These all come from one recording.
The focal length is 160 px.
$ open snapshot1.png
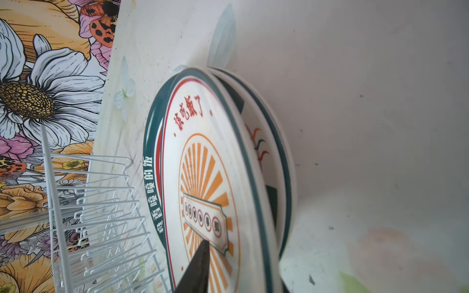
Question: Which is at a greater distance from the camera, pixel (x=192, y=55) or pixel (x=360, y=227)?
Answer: pixel (x=192, y=55)

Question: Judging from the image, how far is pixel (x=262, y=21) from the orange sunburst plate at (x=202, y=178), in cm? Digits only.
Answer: 12.0

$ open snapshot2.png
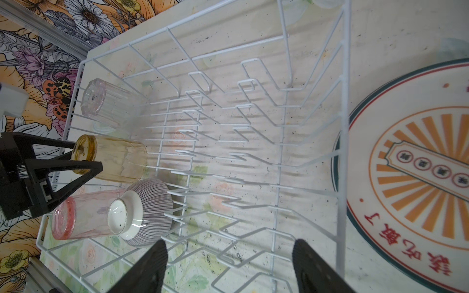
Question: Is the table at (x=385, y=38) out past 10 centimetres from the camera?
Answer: yep

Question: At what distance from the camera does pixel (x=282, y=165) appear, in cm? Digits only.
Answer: 22.8

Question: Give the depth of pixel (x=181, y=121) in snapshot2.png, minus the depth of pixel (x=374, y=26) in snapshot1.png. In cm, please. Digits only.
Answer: 25.0

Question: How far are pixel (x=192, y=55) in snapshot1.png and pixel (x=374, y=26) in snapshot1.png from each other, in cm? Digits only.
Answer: 15.8

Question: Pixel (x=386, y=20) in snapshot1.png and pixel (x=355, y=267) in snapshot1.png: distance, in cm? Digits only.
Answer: 12.8

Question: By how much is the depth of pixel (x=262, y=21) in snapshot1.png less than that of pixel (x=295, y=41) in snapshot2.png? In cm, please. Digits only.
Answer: 12.7

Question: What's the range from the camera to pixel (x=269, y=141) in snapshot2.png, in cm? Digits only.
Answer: 24.4

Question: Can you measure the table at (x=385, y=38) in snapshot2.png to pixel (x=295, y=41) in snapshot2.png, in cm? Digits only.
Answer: 10.7

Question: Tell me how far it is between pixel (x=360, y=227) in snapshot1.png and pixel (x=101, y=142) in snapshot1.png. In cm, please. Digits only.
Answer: 57.9

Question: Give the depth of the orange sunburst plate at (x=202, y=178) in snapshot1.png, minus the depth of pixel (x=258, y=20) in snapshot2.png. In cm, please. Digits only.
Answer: -17.9

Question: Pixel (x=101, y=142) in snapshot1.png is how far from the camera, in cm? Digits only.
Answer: 46.5

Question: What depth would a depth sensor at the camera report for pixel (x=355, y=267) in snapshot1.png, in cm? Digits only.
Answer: 9.9

